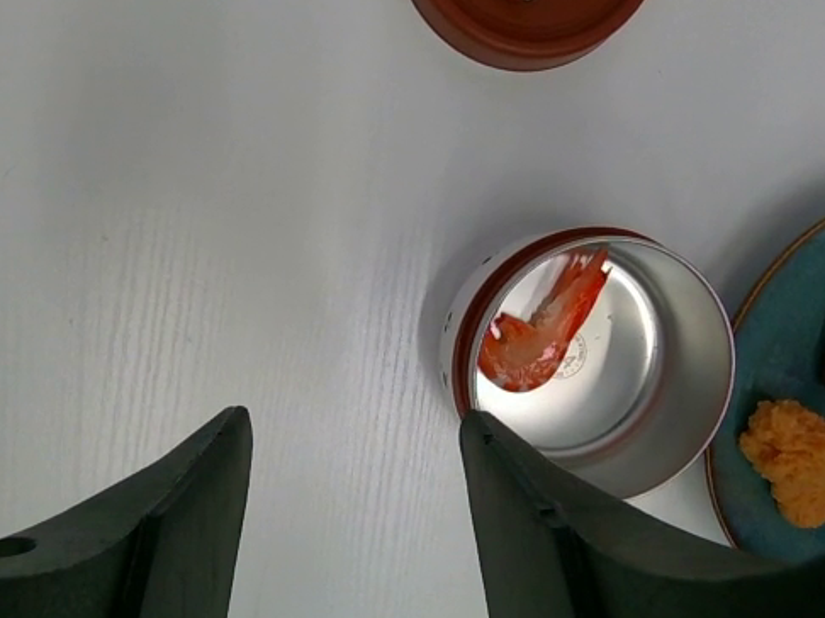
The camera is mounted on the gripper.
To center the gripper on the glossy round teal plate near (786, 321), go left or right?
1: right 2: left

1: right

How far apart are the fingertips and the food near (798, 452)?
1: 5.4 inches 2: 16.2 inches 3: 9.3 inches

3: 9.3 inches

How much more must the gripper move forward for its fingers to be level with the glossy round teal plate near (786, 321)?
1: 5.0 inches 2: 1.5 inches 3: 0.8 inches 4: 2.7 inches

1: 5.0 inches

